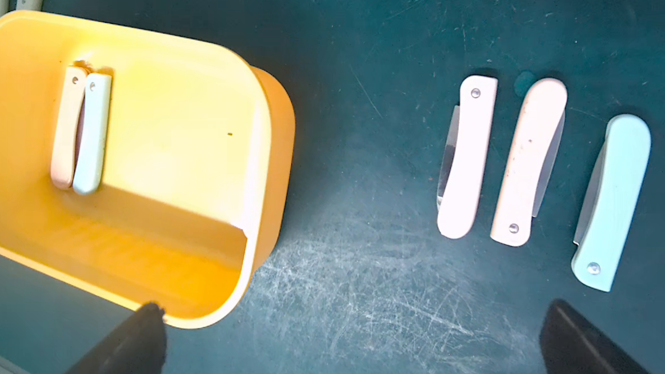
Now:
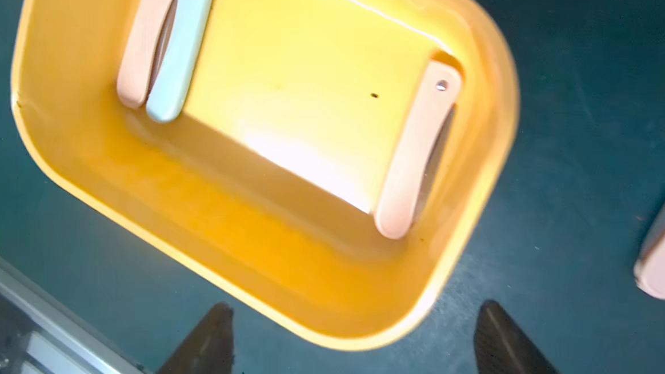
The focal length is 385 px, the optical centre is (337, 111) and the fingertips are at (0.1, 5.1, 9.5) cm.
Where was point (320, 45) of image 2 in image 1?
[186, 107]
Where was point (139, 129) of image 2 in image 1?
[71, 204]
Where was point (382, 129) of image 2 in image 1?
[237, 158]
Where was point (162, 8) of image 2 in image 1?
[76, 108]
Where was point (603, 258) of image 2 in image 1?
[413, 218]
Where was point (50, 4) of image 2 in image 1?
out of view
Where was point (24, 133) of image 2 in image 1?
out of view
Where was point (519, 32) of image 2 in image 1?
[315, 61]
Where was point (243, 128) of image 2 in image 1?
[145, 184]
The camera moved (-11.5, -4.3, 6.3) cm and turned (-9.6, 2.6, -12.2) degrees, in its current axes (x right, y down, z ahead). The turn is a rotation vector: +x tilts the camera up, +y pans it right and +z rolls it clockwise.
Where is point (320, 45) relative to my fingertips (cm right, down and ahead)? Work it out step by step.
In image 1: (186, 107)
Lens distortion: small
Without the rotation = (186, 107) rotated by (9.6, -2.6, 12.2) degrees = (173, 6)
Disparity in x = 173 - 320 = -147 px
Pixels from centre = 173 - 337 = -164 px
Depth = (focal length * move right - pixels from centre * move ahead) / disparity = (385 * (-11.5) - (-164) * 6.3) / (-147) = (-4427.5 - (-1033.2)) / (-147) = -3394.3 / (-147) = 23.1 cm
Right of the camera ≈ -1.0 cm
Down from the camera ≈ -3.7 cm
From the fingertips = (right, down, depth) - fingertips = (-1.0, -3.7, 23.1) - (0.1, 5.1, 9.5) = (-1.1, -8.8, 13.6) cm
Is that point where the fingertips would close? no
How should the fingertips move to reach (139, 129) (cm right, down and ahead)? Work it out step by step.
In image 1: (71, 204)
Lens distortion: small
Without the rotation = (71, 204) rotated by (9.6, -2.6, 12.2) degrees = (41, 80)
Disparity in x = 41 - 139 = -98 px
Pixels from centre = 41 - 337 = -296 px
Depth = (focal length * move right - pixels from centre * move ahead) / disparity = (385 * (-11.5) - (-296) * 6.3) / (-98) = (-4427.5 - (-1864.8)) / (-98) = -2562.7 / (-98) = 26.1 cm
Right of the camera = (x - centre x) * depth / focal length = (139 - 337) * 26.1 / 385 = -13.4 cm
Down from the camera = (y - centre y) * depth / focal length = (129 - 111) * 26.1 / 385 = 1.2 cm
From the fingertips = (right, down, depth) - fingertips = (-13.4, 1.2, 26.1) - (0.1, 5.1, 9.5) = (-13.5, -3.9, 16.6) cm
Is that point where the fingertips would close? no
